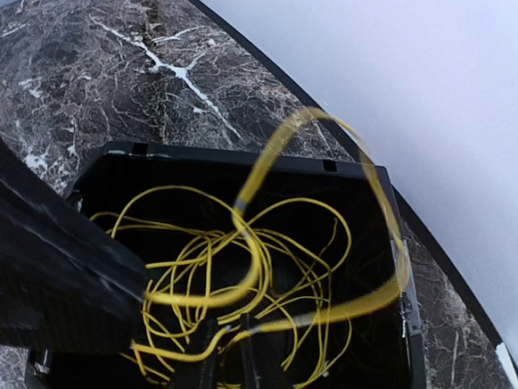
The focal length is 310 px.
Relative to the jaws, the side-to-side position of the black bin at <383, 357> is 6.9 centimetres to the right.
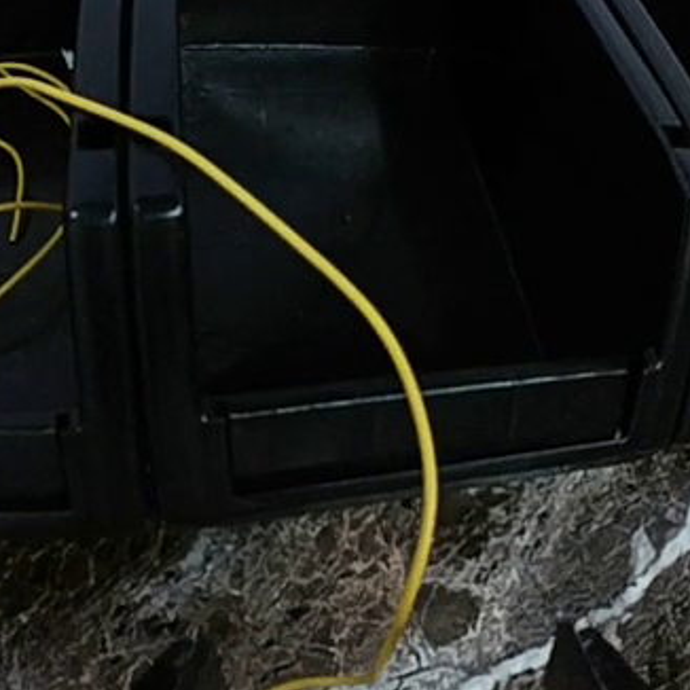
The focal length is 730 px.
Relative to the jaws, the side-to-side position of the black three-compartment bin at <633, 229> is 5.8 centimetres to the right.
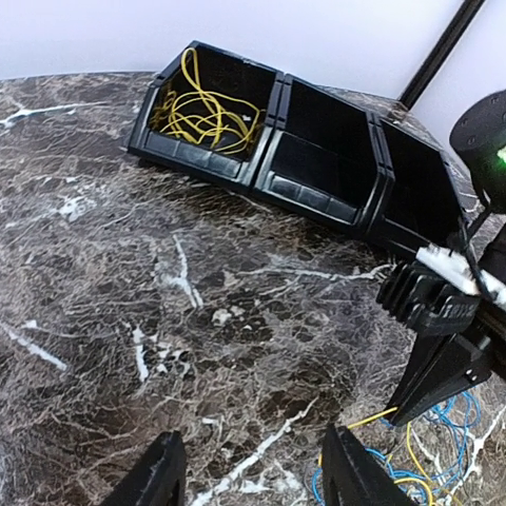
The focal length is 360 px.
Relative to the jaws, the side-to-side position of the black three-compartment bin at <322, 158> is 9.3 centimetres to the right.
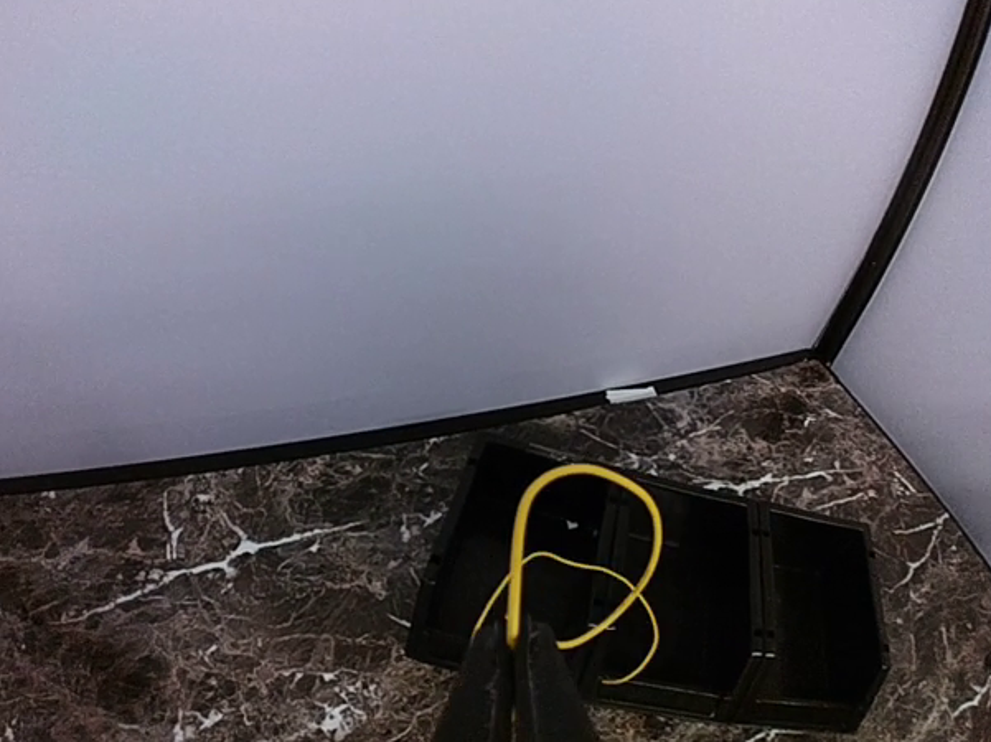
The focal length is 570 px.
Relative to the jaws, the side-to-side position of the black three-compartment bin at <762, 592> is 19.0 centimetres to the right.
